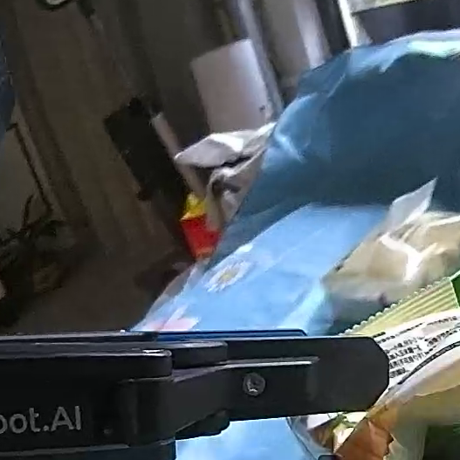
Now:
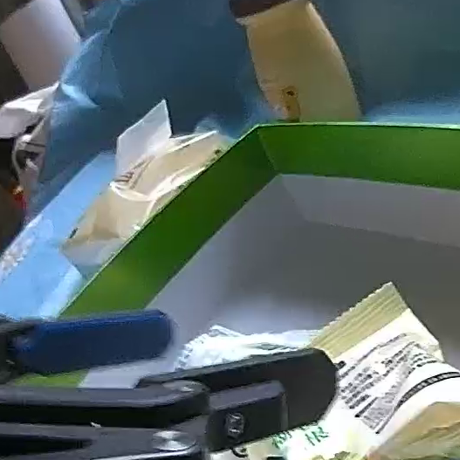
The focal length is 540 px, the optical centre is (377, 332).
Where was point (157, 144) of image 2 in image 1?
[417, 213]
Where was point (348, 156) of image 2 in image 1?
out of view
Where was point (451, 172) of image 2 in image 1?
out of view
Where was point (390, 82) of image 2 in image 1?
out of view
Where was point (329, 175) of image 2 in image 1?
out of view
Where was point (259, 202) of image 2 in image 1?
out of view
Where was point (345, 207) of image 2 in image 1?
out of view
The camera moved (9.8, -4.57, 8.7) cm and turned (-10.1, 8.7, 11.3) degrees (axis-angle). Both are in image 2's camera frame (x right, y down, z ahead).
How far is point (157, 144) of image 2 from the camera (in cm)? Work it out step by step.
Same point in image 1: (417, 213)
Lens distortion: too large to triangulate
Estimated depth ~ 35.7 cm
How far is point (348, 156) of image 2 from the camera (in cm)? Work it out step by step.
Same point in image 1: out of view, so can't triangulate
Estimated depth ~ 26.5 cm
